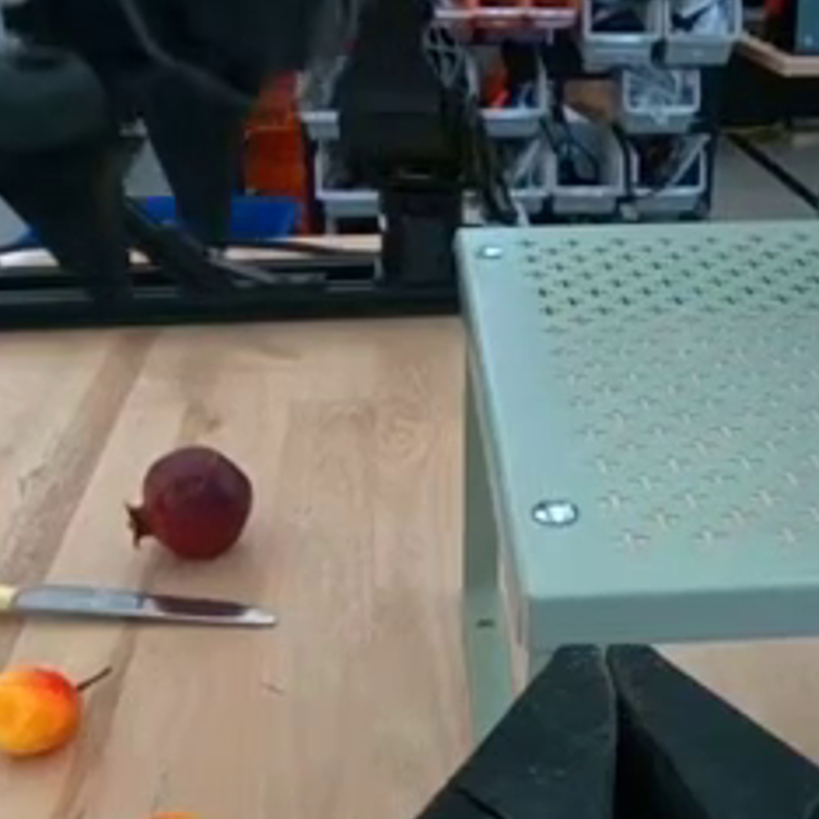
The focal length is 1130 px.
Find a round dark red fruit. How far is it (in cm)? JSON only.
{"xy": [190, 512], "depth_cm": 47.7}
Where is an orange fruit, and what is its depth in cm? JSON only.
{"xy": [29, 701], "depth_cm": 37.8}
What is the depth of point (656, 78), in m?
2.23
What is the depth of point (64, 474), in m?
0.56
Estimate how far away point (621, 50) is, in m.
2.18
